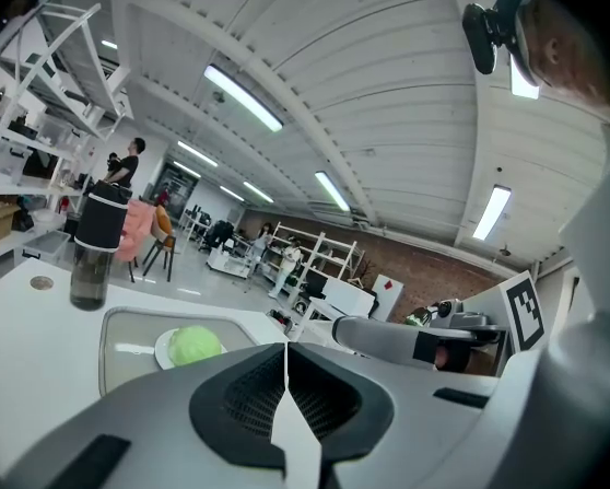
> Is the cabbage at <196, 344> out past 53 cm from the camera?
no
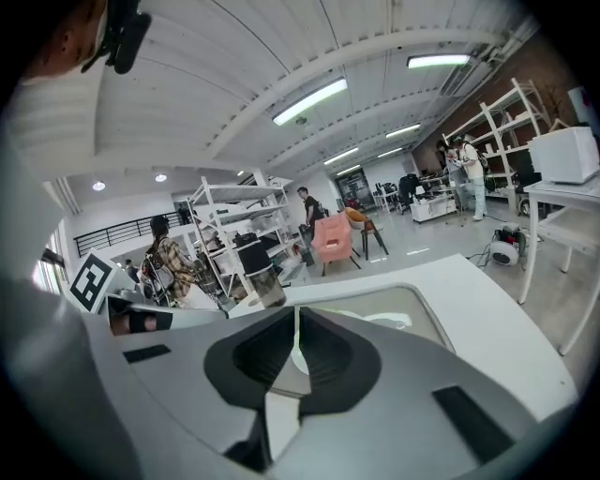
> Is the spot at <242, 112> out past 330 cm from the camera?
no
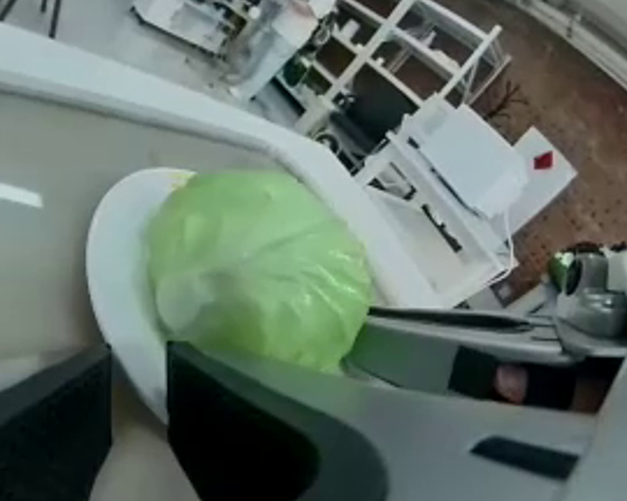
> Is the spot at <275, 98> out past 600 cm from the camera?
no
